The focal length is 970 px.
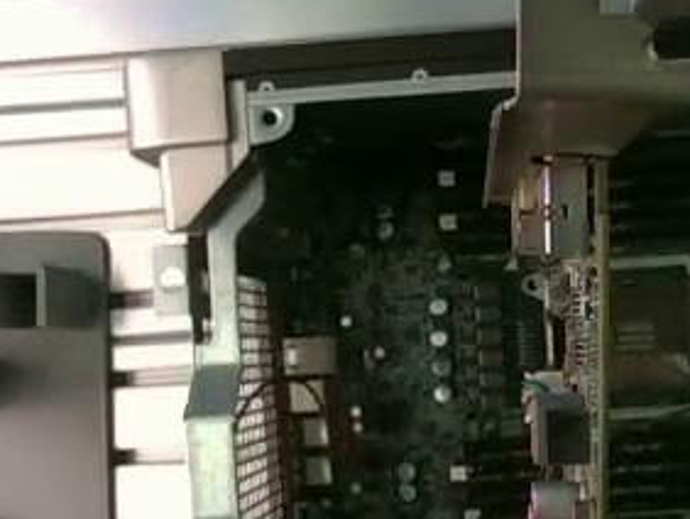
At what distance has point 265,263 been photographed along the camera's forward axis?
1.397ft

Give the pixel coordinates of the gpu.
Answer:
[563,392]

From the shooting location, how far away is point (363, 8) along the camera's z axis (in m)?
0.497

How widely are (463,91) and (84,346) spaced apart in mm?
271

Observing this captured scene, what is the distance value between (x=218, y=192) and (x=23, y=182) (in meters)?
0.228

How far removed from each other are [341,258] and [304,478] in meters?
0.106

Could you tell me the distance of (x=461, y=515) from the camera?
1.465 feet

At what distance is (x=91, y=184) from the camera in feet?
1.696

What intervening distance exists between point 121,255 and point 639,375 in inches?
10.43

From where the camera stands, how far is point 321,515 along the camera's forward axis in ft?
1.485

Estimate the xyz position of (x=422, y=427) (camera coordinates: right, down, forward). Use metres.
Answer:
(0.037, 0.080, 0.454)

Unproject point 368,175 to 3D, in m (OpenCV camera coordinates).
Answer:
(0.012, -0.039, 0.469)

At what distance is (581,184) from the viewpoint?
0.463 ft

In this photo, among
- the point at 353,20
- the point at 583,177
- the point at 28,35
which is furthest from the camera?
the point at 28,35

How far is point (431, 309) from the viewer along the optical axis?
45.1cm

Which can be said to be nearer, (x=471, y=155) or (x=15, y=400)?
(x=471, y=155)

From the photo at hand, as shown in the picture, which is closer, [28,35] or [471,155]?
[471,155]

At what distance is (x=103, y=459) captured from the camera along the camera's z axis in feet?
1.635
